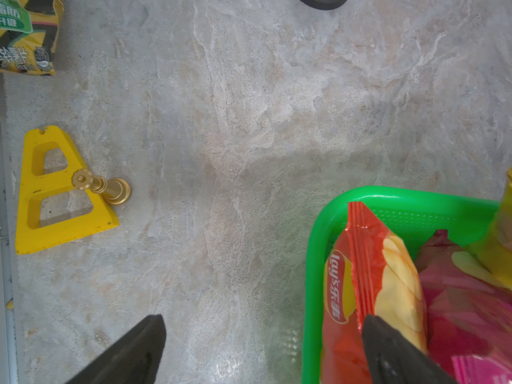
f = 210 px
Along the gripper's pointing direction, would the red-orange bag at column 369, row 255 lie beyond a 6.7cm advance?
No.
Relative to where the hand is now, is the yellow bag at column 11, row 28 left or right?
From what I can see, left.
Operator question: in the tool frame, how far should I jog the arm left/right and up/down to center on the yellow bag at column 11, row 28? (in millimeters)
Go 245mm left and 135mm up.
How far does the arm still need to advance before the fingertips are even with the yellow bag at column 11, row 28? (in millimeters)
195mm.
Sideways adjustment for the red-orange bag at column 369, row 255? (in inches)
Around 2.3in right.
